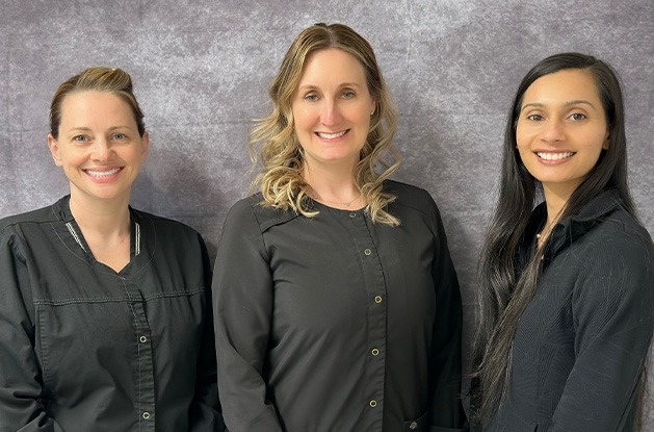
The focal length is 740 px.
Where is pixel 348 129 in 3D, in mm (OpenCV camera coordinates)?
(67, -263, 2258)

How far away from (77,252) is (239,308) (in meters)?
0.63

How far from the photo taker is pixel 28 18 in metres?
2.89

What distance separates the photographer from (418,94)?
2.67 m

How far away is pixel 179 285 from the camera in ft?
8.32

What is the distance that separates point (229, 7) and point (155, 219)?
0.83 meters

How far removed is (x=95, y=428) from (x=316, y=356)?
0.77m

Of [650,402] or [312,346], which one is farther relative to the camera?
[650,402]

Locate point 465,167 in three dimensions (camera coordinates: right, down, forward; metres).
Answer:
(0.50, -0.18, 2.68)

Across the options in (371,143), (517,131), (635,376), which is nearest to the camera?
(635,376)

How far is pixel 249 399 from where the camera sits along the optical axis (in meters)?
2.16

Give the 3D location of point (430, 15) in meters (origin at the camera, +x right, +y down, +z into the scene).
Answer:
(0.37, -0.71, 2.62)

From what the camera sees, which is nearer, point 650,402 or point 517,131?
point 517,131

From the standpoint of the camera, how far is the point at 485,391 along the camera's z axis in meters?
2.21

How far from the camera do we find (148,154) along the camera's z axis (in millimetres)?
2898

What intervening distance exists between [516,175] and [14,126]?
1.95 m

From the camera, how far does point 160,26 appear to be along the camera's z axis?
281 centimetres

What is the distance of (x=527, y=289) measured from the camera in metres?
2.04

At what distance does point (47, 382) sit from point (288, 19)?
1.50 m

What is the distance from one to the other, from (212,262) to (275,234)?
2.34ft

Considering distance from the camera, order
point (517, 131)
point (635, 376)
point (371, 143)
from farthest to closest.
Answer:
point (371, 143) → point (517, 131) → point (635, 376)

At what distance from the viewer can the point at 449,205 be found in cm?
271
